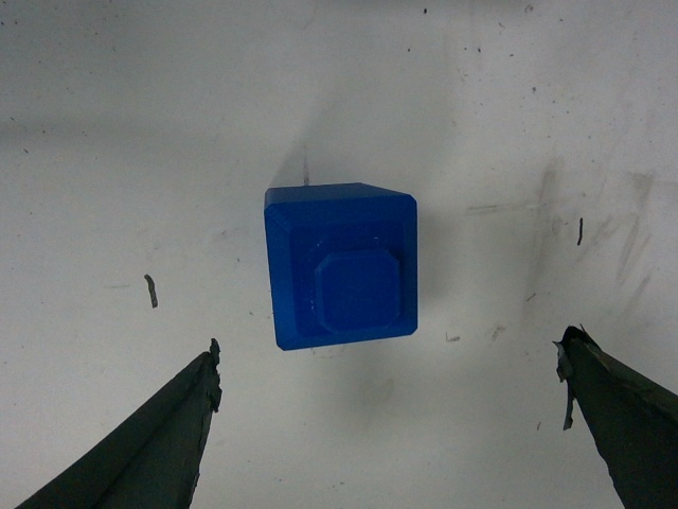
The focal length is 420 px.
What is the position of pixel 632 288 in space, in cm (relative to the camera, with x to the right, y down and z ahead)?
(16.9, 1.7, 24.1)

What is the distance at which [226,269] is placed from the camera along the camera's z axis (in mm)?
194

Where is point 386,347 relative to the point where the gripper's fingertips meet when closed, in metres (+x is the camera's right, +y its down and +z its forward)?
(0.016, 0.023, 0.119)

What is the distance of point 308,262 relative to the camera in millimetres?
120

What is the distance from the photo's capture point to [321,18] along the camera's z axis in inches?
6.98

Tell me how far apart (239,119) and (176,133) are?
1.06 inches

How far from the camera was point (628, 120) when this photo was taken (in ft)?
0.709

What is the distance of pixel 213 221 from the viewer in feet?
0.615

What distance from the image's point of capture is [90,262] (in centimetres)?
18.1

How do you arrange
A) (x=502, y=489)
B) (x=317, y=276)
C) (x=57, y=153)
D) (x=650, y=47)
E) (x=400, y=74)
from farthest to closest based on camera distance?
(x=502, y=489), (x=650, y=47), (x=400, y=74), (x=57, y=153), (x=317, y=276)

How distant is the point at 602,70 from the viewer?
207mm

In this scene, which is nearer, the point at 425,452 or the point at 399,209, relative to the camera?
the point at 399,209

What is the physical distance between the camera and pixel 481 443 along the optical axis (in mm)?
246

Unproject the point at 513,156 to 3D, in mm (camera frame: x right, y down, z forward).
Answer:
(86, -51, 208)

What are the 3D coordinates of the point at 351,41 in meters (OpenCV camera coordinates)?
(0.005, -0.094, 0.182)

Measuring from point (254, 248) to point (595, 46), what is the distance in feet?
0.629

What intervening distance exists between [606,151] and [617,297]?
0.276 feet

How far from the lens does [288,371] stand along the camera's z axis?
0.693ft

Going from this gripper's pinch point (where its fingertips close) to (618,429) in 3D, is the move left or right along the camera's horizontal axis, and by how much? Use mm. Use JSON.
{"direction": "right", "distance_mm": 48}

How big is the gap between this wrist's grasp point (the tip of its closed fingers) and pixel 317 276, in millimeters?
25

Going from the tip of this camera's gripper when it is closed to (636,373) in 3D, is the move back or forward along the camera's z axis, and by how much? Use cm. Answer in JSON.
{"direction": "back", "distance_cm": 1.7}

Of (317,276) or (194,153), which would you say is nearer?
(317,276)

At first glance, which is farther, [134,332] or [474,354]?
[474,354]

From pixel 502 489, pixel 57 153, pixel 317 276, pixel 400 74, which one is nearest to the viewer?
pixel 317 276

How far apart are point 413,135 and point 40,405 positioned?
8.34 inches

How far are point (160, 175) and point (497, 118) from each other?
0.516 feet

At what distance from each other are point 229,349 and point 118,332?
5.0 cm
